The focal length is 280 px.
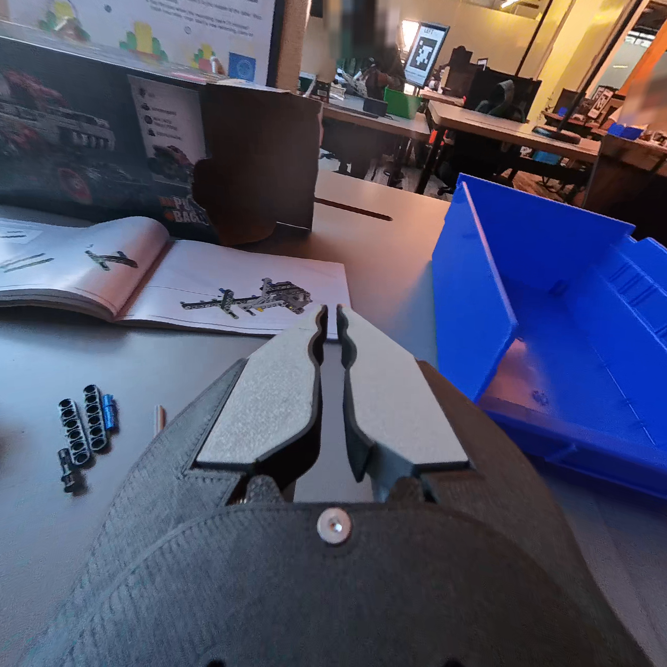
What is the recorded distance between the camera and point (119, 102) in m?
0.231

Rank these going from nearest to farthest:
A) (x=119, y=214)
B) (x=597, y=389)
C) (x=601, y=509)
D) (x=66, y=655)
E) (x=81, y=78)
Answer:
(x=66, y=655) < (x=601, y=509) < (x=81, y=78) < (x=597, y=389) < (x=119, y=214)

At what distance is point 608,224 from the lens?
32.3cm

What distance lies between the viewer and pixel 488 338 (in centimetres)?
15.9

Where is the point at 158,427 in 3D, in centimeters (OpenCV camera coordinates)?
(-10.6, 5.7, 16.9)

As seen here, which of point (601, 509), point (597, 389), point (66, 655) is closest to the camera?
point (66, 655)

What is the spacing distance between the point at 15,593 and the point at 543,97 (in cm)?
734.1

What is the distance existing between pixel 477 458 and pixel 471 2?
691.1 centimetres

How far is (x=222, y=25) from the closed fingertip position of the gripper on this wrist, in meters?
0.393

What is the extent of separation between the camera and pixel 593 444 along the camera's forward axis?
6.22 inches

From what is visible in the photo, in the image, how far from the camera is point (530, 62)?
4398 millimetres

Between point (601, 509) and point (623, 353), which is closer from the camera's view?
point (601, 509)

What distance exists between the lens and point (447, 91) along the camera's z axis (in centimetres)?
376.9

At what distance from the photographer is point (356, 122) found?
137.4cm

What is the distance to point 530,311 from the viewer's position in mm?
342

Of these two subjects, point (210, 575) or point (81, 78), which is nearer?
point (210, 575)

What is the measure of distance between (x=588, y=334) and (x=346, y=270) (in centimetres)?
29.0

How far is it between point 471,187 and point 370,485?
1.115 ft

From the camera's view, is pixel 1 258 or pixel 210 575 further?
pixel 1 258

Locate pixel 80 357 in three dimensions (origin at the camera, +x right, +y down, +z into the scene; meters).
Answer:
(-0.176, 0.017, 0.194)

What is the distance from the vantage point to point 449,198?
8.483 feet

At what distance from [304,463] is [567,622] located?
5.3 centimetres

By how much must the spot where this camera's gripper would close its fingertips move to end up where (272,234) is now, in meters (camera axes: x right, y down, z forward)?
(-0.078, -0.113, 0.206)

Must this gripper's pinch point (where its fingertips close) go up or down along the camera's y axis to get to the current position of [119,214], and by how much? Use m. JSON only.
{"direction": "up", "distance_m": 0.113}

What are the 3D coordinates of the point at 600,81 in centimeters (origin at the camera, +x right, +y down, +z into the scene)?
(416.4, -393.6, 437.0)

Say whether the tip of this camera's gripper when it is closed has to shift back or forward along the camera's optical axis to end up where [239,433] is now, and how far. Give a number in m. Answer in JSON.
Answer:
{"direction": "back", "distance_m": 0.082}

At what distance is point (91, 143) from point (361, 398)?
1.126 ft
